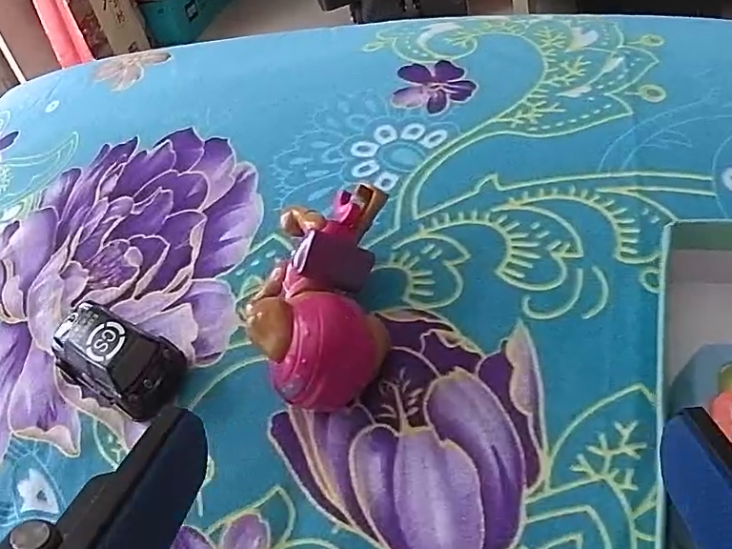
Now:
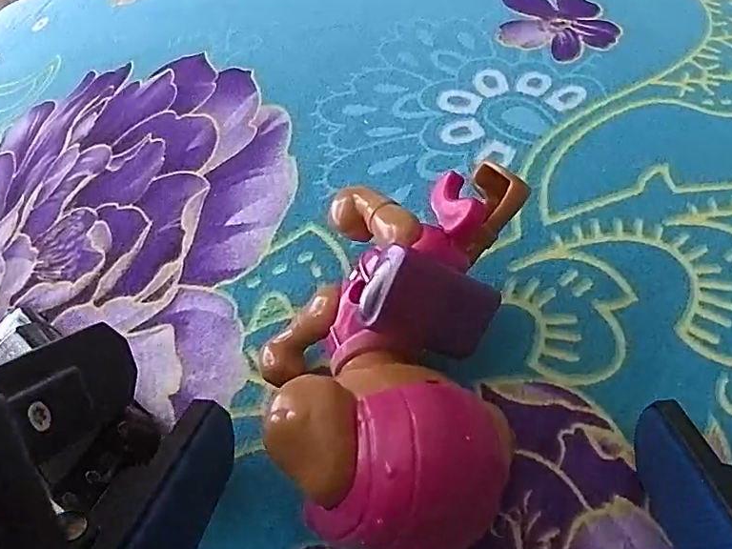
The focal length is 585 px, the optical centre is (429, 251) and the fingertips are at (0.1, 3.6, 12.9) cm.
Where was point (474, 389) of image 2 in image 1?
[368, 311]
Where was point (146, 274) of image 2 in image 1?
[169, 276]
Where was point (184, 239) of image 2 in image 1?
[193, 252]
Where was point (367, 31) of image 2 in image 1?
[304, 104]
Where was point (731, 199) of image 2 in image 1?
[539, 190]
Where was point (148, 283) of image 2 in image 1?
[171, 281]
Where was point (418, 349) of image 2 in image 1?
[330, 287]
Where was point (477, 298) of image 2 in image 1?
[360, 256]
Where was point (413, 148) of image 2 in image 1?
[335, 182]
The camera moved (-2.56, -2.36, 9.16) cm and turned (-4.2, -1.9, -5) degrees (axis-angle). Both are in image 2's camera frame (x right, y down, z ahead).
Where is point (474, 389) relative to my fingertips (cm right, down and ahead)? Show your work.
Same point in image 1: (368, 311)
Lens distortion: small
With the camera's turn undone = (368, 311) rotated by (4.2, 1.9, 5) degrees = (385, 263)
Disparity in y = 263 - 389 = -126 px
Pixels from centre = 263 - 251 = 12 px
Depth = (focal length × move down - pixels from centre × move ahead) / disparity = (585 × (-2.36) - 12 × 9.16) / (-126) = (-1380.6 - 109.92) / (-126) = -1490.52 / (-126) = 11.8 cm
Right of the camera = (x - centre x) × depth / focal length = (474 - 429) × 11.8 / 585 = 0.9 cm
Down from the camera = (y - centre y) × depth / focal length = (389 - 251) × 11.8 / 585 = 2.8 cm
Offset = (right, down, depth) - fingertips = (0.9, 2.8, 11.8) - (0.1, 3.6, 12.9) = (0.8, -0.8, -1.1) cm
Would closing now pinch that exact spot? maybe
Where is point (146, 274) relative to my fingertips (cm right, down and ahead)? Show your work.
Same point in image 1: (169, 276)
Lens distortion: noticeable, but triangulation still works here
With the camera's turn undone = (169, 276) rotated by (4.2, 1.9, 5) degrees = (192, 211)
Disparity in y = 211 - 274 = -63 px
Pixels from centre = 211 - 251 = -40 px
Depth = (focal length × move down - pixels from centre × move ahead) / disparity = (585 × (-2.36) - (-40) × 9.16) / (-63) = (-1380.6 - (-366.4)) / (-63) = -1014.2 / (-63) = 16.1 cm
Right of the camera ≈ -8.5 cm
Down from the camera ≈ 0.7 cm
Offset = (right, down, depth) - fingertips = (-8.5, 0.7, 16.1) - (0.1, 3.6, 12.9) = (-8.6, -2.9, 3.2) cm
Would closing now pinch that exact spot? no
